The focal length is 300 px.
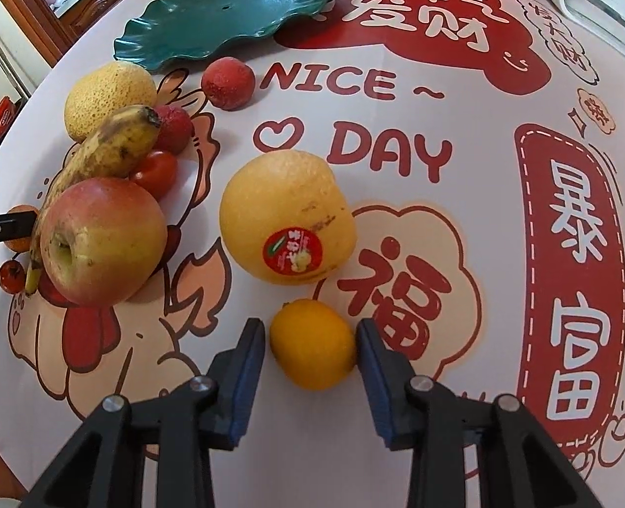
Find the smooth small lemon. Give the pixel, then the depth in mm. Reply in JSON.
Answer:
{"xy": [312, 343], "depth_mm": 105}

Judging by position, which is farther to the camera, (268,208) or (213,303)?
(213,303)

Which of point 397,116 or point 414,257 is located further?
point 397,116

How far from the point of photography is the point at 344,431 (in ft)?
0.383

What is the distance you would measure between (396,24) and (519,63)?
116 mm

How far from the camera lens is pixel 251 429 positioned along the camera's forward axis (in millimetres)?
120

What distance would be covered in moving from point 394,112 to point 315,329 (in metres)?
0.138

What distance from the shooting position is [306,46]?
0.196 meters

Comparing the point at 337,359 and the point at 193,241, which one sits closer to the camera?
the point at 337,359

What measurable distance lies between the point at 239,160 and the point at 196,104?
2.77 inches

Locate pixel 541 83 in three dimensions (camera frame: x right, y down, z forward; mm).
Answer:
(197, -144, 169)

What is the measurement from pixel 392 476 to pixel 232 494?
0.255 feet

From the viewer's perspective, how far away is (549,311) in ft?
0.394

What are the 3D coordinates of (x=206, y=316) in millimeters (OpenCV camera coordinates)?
(-52, 31, 139)

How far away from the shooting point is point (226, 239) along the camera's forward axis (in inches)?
4.48

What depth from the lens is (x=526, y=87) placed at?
16.8cm

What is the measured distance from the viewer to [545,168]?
0.145 metres

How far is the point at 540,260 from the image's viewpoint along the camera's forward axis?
0.129m
